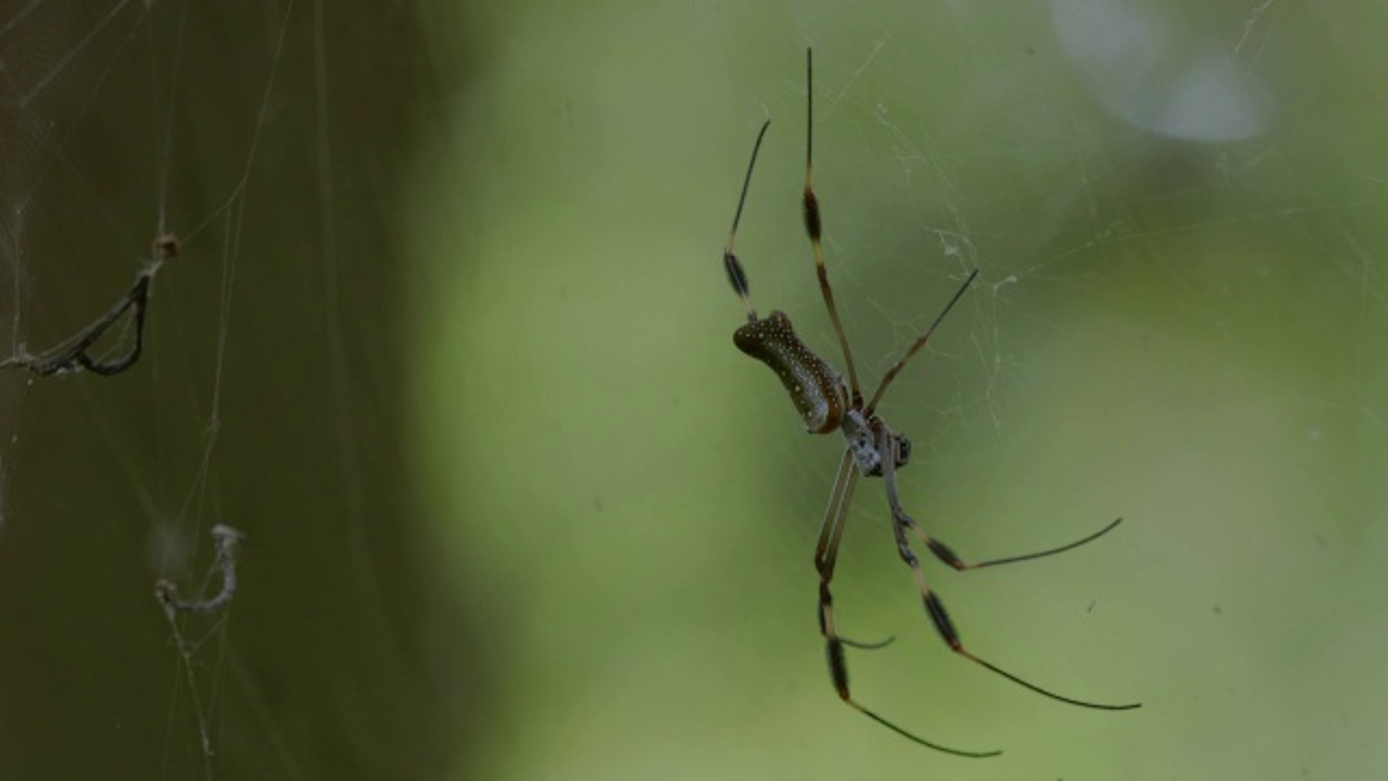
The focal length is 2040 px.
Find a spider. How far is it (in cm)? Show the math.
Pixel: (859, 447)
Endpoints: (762, 129), (977, 753)
Span in pixels = √((977 − 762)² + (753 − 129)²) = 660 px
True span ≈ 9.8 cm
Depth = focal length × true span ÷ span in pixels = 2040 × 9.8 ÷ 660 = 30.3 cm
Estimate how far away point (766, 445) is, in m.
0.378
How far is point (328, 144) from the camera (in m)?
0.401
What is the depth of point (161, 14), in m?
0.381
